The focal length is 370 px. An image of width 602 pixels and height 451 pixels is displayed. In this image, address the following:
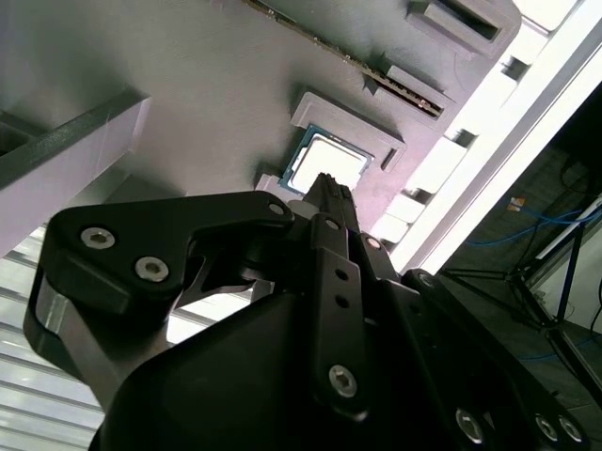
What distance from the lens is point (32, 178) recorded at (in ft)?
0.374

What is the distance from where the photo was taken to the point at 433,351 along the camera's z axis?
0.264 feet

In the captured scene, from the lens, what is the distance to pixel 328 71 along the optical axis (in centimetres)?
17.9

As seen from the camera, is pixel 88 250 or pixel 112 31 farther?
pixel 112 31

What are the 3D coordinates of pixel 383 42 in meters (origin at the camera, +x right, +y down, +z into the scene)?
(0.039, -0.084, 0.172)

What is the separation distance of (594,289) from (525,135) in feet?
4.326

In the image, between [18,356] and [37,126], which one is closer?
[37,126]

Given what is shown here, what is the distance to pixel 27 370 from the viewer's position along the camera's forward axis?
0.320 meters

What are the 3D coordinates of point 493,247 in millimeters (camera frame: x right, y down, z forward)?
(664, 83, 1273)

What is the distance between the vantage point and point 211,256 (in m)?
0.103

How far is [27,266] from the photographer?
258 mm

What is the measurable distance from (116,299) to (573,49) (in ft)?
0.727

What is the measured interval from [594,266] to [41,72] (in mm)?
1427

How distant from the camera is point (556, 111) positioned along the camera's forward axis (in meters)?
0.193

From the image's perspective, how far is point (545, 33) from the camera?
174 mm

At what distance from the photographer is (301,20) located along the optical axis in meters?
0.167

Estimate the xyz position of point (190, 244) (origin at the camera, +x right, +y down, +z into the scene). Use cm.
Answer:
(-2.6, 0.5, 8.8)

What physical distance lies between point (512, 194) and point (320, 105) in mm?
1187

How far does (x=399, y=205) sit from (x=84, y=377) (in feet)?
0.617

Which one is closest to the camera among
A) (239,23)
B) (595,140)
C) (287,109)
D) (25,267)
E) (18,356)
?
(239,23)

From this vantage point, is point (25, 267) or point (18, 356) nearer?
point (25, 267)

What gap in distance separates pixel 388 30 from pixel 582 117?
1151 mm

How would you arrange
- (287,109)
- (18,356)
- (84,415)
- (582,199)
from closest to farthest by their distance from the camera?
(287,109)
(18,356)
(84,415)
(582,199)
